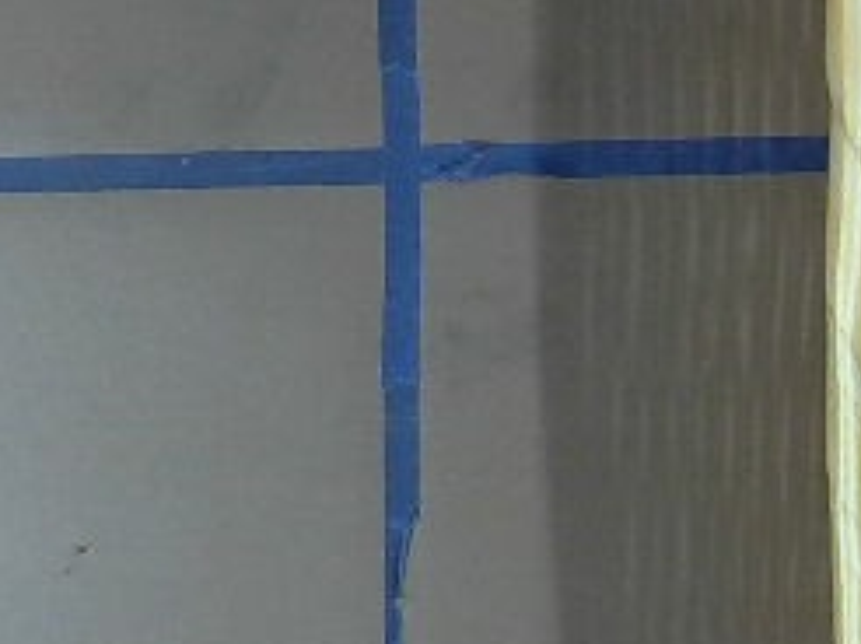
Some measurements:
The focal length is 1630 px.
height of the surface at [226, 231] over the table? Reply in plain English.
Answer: Its height is 0 millimetres.
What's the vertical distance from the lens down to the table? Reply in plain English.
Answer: It's 446 millimetres up.
